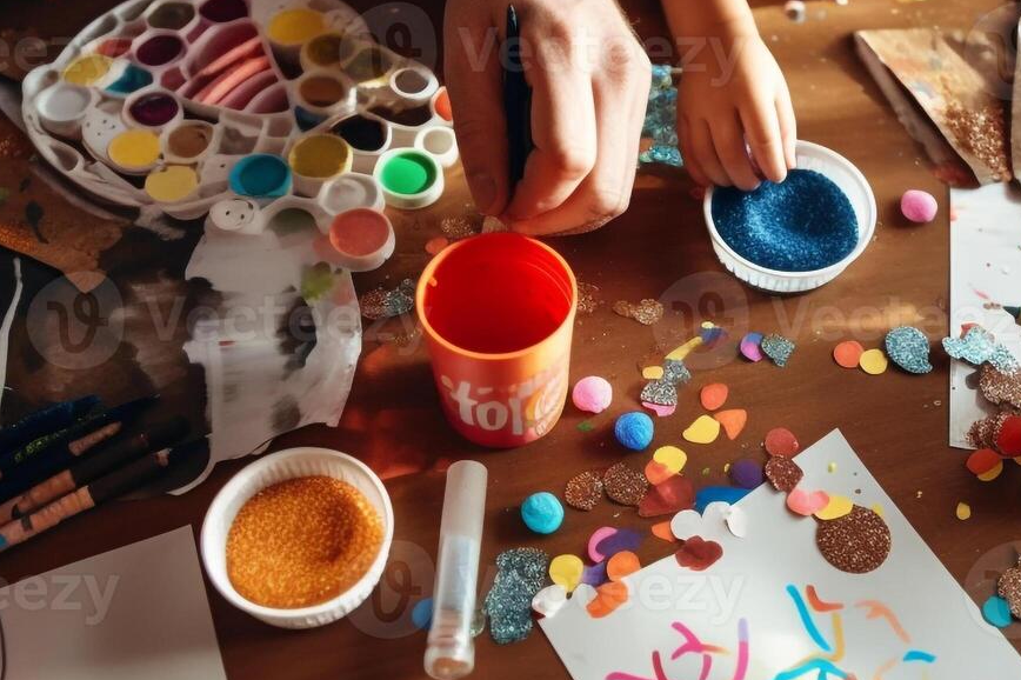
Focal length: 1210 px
Which object lies further away from the lens, the bundle of paintbrushes or the white paint palette?
the white paint palette
What depth does the camera see the paintbrush at <61, 485> at, in metres?
0.52 metres
Give me the depth of the clear plastic tube at <456, 573>. Give it in metres.
0.51 metres
Give an estimate of the distance between the clear plastic tube at <456, 573> and the bundle of paintbrushes at <21, 482>. Give it in metres.
0.19 metres
Less than 0.36 metres from the camera: is that where the spot at <703, 37> is? (Y/N)
N
What distance is the spot at <989, 147> from the camera at, in metres?
0.67 metres
From this vantage point, how far off is the spot at <349, 138>, in metres?
0.65 metres
Can you measure the white paint palette at <247, 113> to the spot at <745, 190>, in metres?
0.27 metres
